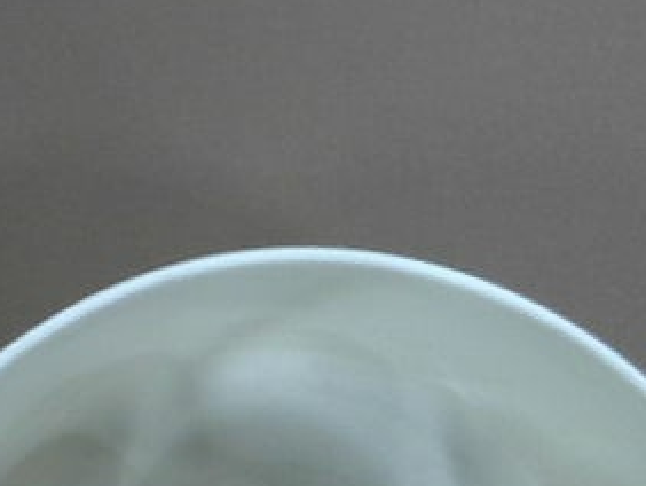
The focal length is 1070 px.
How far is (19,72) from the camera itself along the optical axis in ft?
0.59

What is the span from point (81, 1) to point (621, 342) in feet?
0.37

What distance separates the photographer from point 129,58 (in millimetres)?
185

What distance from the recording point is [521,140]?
19.8 cm

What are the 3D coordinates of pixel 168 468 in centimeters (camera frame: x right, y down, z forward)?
(-2.5, 3.7, 17.5)

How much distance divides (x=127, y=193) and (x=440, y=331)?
0.06 metres

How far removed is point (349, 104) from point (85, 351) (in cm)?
6.6

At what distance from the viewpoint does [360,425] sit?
0.588 ft

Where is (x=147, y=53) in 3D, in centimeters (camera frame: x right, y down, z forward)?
(-3.1, -3.4, 18.6)

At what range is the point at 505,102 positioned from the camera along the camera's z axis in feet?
0.65

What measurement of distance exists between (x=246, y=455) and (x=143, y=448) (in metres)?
0.02

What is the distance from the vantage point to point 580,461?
6.73 inches

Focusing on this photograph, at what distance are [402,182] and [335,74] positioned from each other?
2.3 cm

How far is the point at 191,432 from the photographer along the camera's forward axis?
17.5 centimetres

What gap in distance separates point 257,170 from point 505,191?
0.145ft

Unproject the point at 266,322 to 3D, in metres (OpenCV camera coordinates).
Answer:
(-0.009, 0.012, 0.168)

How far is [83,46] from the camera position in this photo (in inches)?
7.23

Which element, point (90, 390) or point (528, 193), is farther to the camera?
point (528, 193)

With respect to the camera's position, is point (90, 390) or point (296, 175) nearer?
point (90, 390)

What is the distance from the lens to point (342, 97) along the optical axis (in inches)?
7.55
